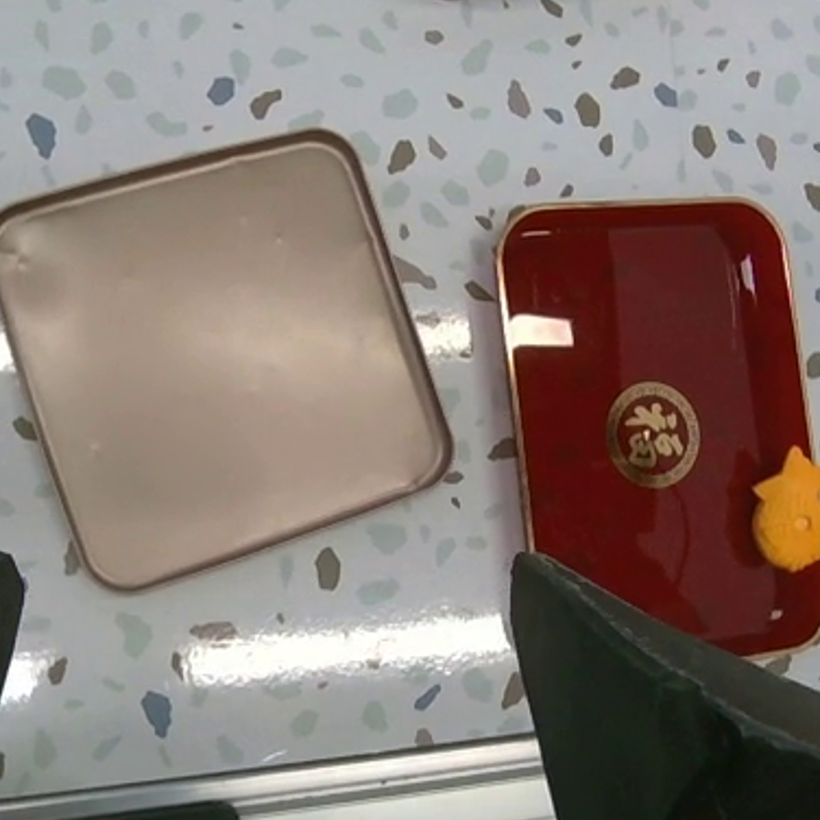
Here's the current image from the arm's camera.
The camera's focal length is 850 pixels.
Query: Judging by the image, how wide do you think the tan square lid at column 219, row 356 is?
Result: approximately 18.2 centimeters
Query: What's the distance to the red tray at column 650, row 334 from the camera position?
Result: approximately 44.9 centimeters
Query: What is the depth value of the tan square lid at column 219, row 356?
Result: approximately 40.3 centimeters
